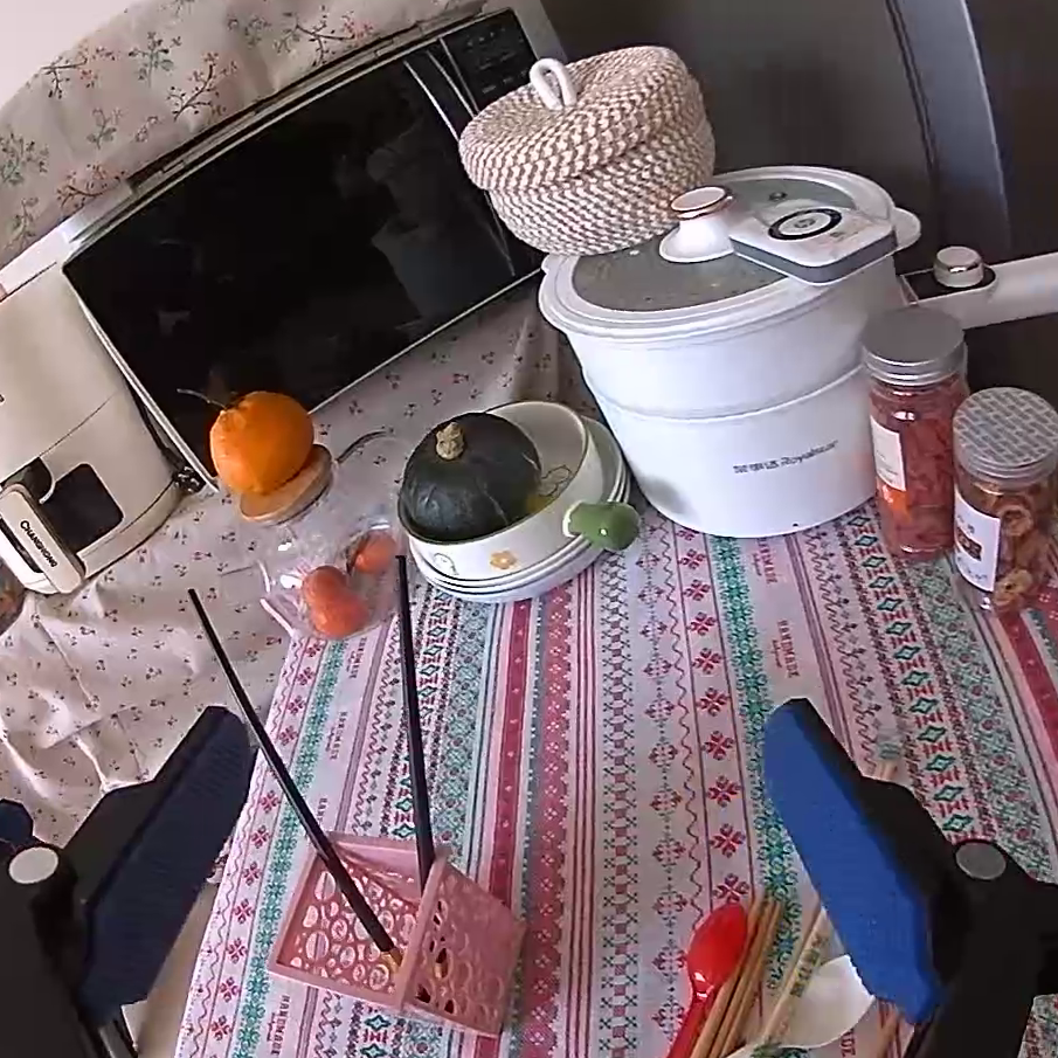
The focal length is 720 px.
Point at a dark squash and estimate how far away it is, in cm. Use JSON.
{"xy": [472, 476], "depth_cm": 48.4}
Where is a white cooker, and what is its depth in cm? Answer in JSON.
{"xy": [712, 339], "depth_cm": 34.8}
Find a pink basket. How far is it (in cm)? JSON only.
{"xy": [453, 972], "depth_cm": 27.5}
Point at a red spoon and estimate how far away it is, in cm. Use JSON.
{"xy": [719, 940], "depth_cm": 28.4}
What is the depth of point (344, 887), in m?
0.308
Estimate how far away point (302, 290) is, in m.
0.577
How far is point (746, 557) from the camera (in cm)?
45.8
